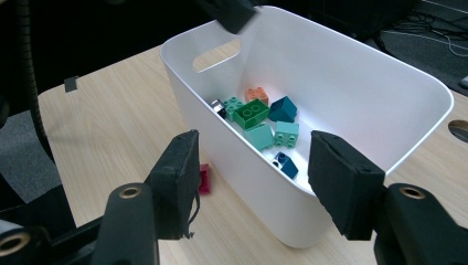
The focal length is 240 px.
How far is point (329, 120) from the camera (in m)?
0.345
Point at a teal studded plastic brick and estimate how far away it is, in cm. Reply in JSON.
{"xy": [286, 134], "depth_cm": 33.1}
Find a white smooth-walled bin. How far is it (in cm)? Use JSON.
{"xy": [364, 97], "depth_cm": 28.3}
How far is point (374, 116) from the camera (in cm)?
28.1
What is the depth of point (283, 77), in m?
0.378
